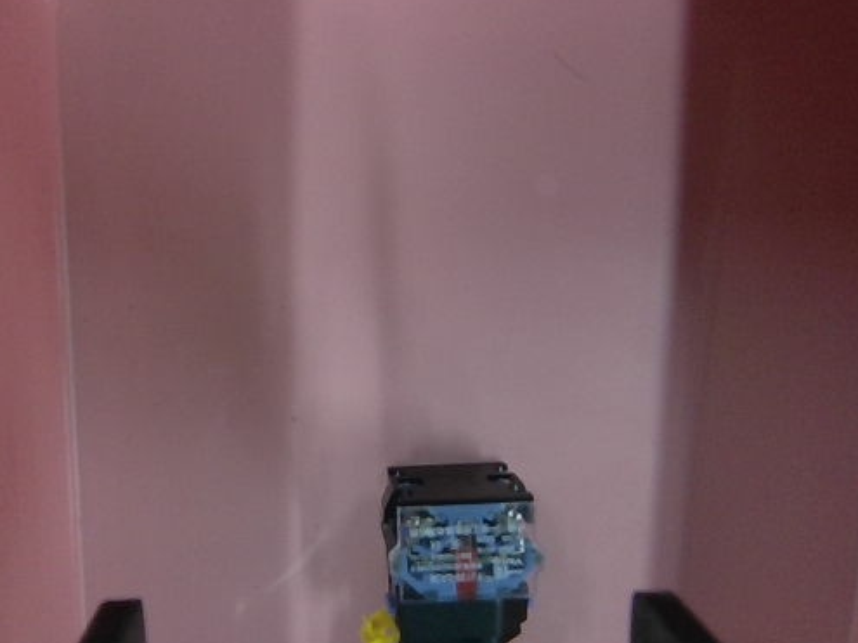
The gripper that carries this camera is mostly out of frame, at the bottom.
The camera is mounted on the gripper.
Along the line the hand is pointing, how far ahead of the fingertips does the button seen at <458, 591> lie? 25 mm
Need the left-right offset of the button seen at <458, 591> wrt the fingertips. right 19 mm
